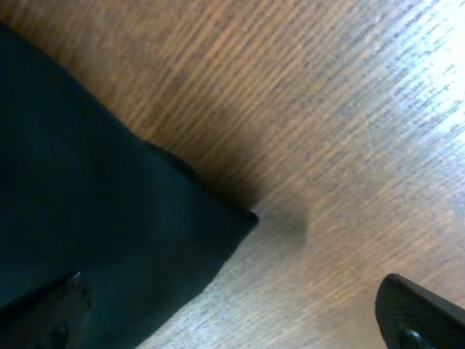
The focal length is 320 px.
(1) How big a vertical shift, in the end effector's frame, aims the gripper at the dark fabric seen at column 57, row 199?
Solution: 0.5 inches up
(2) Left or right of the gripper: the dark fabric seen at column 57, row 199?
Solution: Left
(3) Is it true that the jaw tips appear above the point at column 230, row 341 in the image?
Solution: Yes
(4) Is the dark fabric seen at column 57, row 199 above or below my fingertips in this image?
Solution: Above
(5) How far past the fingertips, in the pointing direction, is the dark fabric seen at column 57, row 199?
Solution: Roughly 1.2 inches
